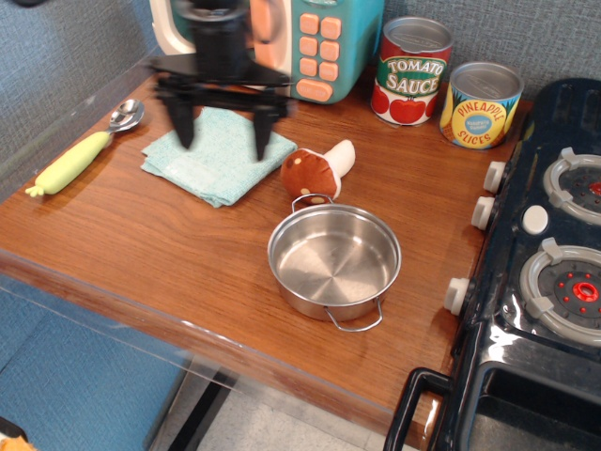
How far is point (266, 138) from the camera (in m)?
0.405
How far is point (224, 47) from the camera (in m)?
0.364
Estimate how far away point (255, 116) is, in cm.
39.4
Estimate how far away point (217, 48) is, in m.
0.366
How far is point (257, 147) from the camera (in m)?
0.414
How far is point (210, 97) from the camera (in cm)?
40.1
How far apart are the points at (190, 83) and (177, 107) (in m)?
0.024
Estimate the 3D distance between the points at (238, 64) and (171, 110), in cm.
6.1
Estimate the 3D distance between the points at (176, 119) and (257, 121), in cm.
6.1
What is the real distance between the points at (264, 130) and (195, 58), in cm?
6.6
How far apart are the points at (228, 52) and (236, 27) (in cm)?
1.6
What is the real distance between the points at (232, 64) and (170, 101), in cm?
5.7
